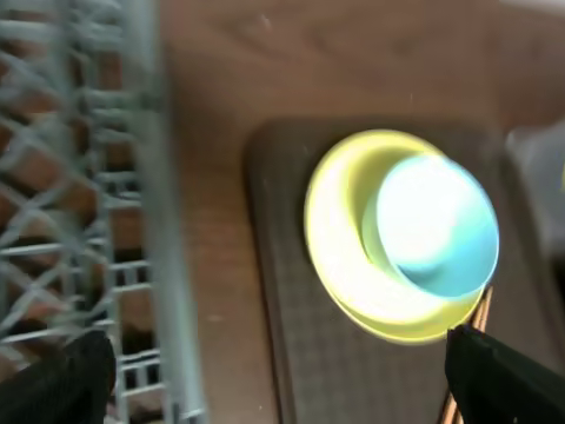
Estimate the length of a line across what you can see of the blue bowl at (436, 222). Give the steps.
Physical size ≈ 12.4 cm
Edges: (420, 155), (454, 298)
Apparent size = √((454 - 420)² + (298 - 155)²) = 147 px
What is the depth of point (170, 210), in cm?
28.5
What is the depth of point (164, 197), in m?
0.285
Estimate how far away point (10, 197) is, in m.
0.260
